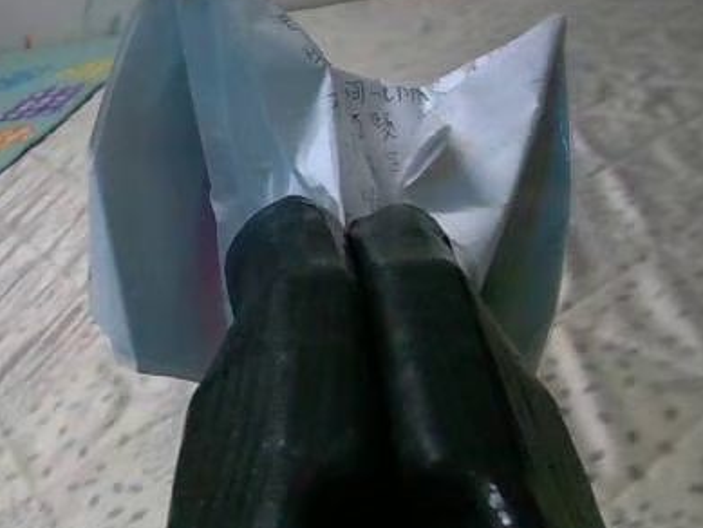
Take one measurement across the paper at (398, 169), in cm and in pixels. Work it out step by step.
Real span ≈ 8.1 cm
Edge pixels: (89, 169), (570, 169)
Span in pixels = 570 − 89 = 481 px
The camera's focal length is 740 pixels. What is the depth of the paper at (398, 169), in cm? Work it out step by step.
Distance = focal length × real span / span in pixels = 740 × 8.1 / 481 = 12.5 cm
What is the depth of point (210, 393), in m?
0.068
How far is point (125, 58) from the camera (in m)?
0.116
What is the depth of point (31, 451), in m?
0.432
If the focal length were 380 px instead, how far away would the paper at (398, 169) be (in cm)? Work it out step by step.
Distance = focal length × real span / span in pixels = 380 × 8.1 / 481 = 6.4 cm
